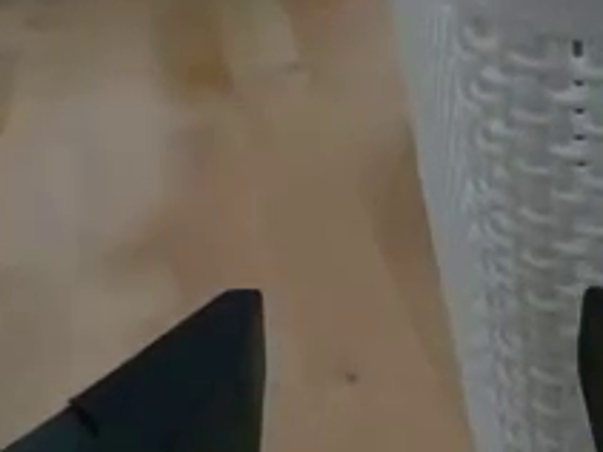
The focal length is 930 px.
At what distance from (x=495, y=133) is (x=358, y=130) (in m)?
0.378

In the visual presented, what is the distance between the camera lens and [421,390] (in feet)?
1.109

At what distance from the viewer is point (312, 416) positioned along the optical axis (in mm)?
334

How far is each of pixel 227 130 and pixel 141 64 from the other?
11.7cm

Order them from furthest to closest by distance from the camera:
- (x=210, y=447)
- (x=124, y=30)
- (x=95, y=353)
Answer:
(x=124, y=30) → (x=95, y=353) → (x=210, y=447)

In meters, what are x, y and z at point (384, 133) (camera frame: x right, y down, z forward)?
(0.044, -0.050, 0.488)

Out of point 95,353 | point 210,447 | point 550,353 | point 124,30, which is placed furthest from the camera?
point 124,30

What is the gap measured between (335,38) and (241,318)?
51.7 centimetres

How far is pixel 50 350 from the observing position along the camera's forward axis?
38.0 cm

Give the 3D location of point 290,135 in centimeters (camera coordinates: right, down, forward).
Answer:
(-0.6, -4.9, 49.8)

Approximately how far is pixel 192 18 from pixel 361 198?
0.270 metres

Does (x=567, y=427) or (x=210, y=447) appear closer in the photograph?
(x=210, y=447)

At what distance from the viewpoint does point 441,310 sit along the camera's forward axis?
0.370 metres

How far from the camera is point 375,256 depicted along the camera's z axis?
1.329 ft

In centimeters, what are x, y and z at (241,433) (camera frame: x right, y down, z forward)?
(-0.6, 2.0, 9.1)

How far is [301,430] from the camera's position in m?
0.330

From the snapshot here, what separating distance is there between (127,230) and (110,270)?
1.17 inches

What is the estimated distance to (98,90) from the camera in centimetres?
57.2

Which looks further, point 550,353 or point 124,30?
point 124,30

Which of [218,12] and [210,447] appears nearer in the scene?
[210,447]

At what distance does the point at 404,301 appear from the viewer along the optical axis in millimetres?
378

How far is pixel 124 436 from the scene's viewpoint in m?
0.070

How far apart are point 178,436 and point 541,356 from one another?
0.260 feet
